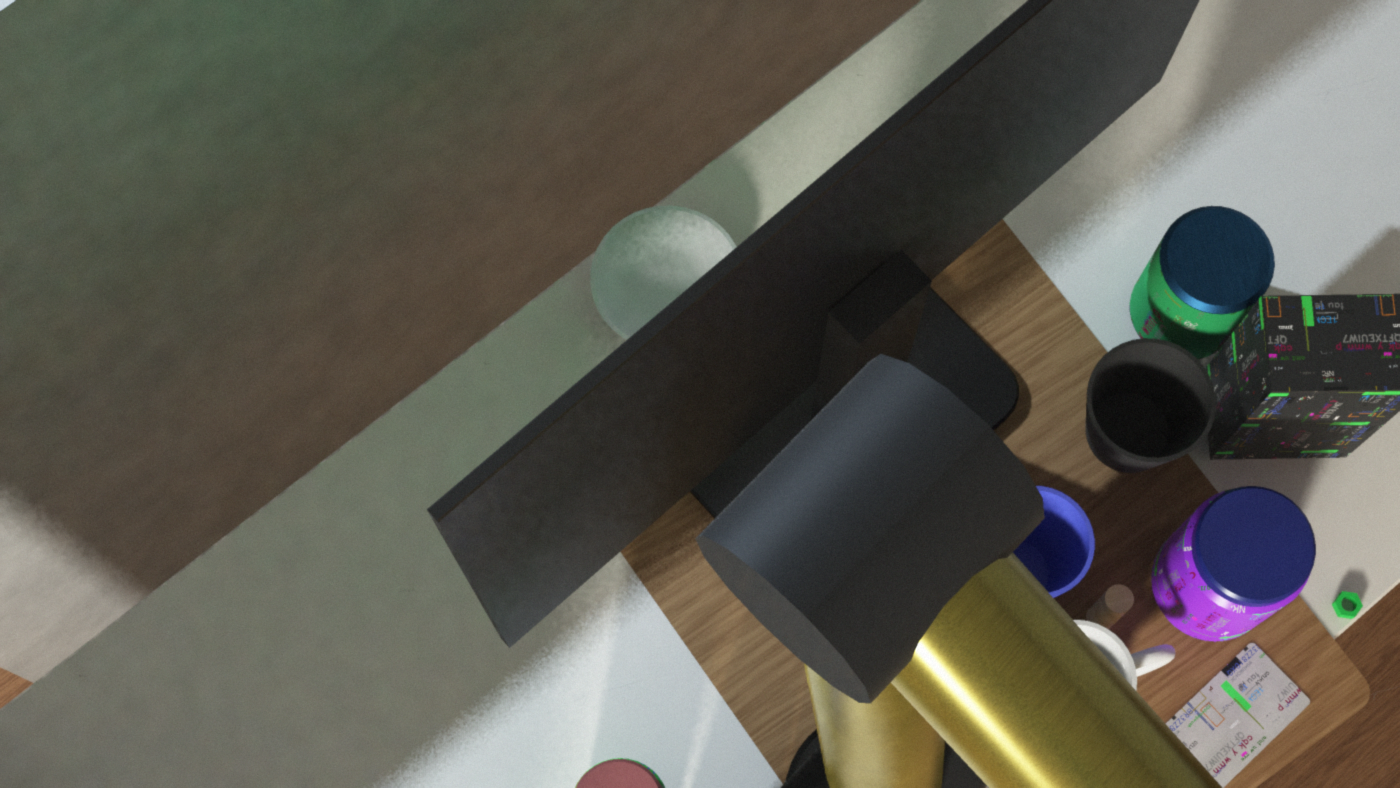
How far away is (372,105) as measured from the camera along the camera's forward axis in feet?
4.884

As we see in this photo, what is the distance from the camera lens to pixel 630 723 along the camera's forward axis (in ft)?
4.512

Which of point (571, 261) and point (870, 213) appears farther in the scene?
point (571, 261)

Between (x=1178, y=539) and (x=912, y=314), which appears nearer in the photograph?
(x=912, y=314)

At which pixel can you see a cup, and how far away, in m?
(1147, 405), 1.429 m

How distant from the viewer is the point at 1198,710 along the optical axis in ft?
4.507

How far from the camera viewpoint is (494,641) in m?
1.391

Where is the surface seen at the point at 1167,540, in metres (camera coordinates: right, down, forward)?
(0.307, 0.096, 1.378)

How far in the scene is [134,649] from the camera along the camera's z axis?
1.391 meters

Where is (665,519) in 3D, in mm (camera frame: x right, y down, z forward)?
(-23, 84, 1412)

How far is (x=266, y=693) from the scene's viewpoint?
4.534 feet

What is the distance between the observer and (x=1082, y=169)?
1483mm

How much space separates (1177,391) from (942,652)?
69.3 cm

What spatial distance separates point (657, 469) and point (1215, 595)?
1.218ft

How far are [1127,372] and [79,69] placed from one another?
693mm

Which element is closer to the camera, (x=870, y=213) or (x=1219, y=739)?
(x=870, y=213)

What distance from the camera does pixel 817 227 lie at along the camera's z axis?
1.003m

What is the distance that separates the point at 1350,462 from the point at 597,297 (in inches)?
20.59

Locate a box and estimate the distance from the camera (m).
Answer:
[1306,377], 1.269 m
